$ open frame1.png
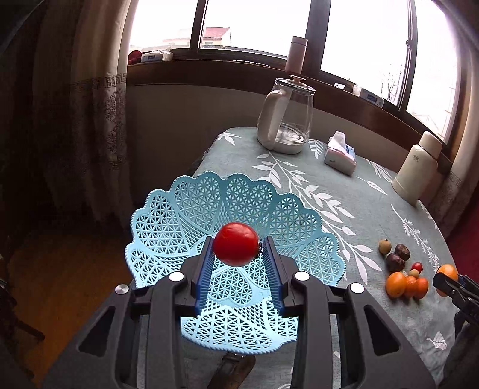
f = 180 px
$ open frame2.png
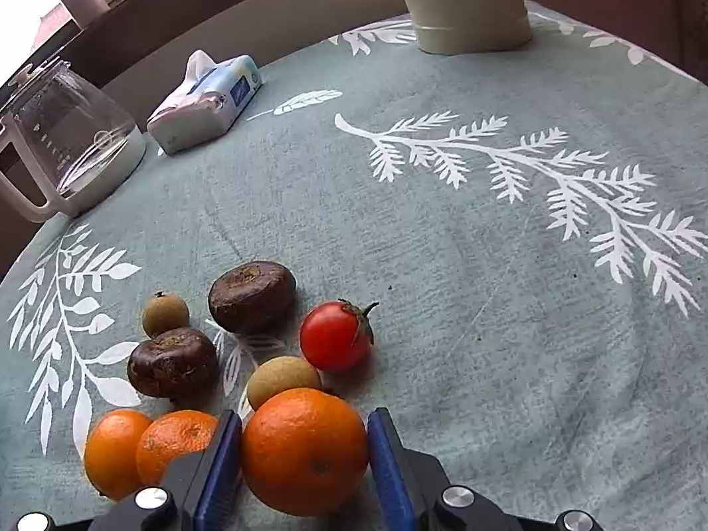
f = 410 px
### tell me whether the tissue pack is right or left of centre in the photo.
Left

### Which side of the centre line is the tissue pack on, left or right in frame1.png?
Right

